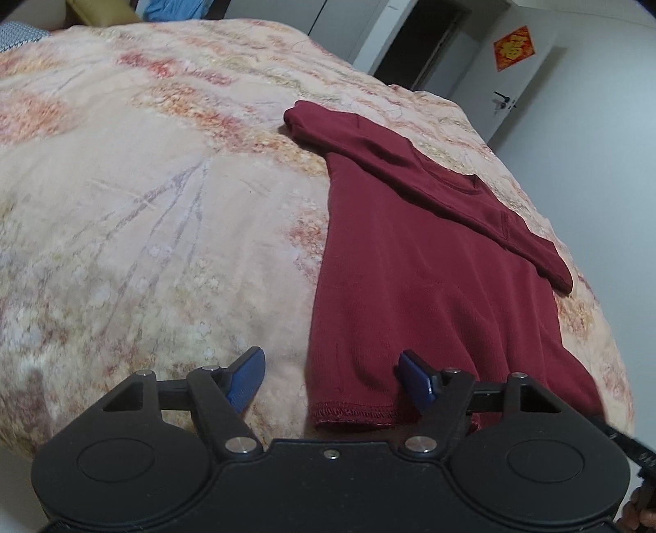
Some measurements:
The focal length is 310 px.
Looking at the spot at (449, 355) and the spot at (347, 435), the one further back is the spot at (449, 355).
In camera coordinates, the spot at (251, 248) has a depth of 7 in.
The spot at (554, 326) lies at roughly 12 in from the camera.
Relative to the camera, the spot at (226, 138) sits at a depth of 10 in.
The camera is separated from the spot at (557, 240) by 25 in.
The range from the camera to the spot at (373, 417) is 5 in.
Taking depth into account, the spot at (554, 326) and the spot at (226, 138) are 17 in apart.
